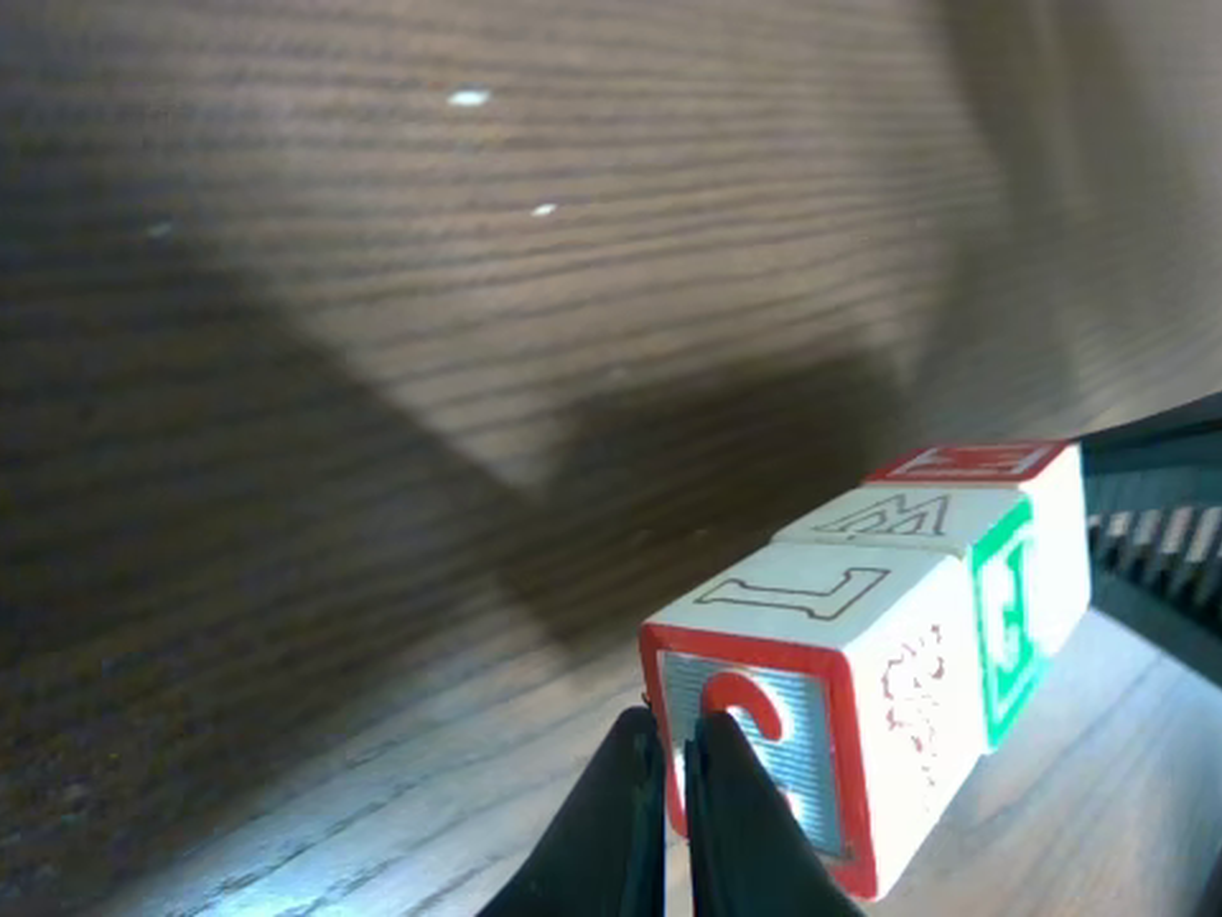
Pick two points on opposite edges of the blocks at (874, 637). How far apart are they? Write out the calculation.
Physical size ≈ 4.3 cm
Edge pixels: (759, 551), (1003, 734)
Size in the image = √((1003 - 759)² + (734 - 551)²) = 305 px
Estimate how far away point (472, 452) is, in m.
0.114
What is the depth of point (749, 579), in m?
0.107
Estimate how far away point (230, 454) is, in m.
0.093
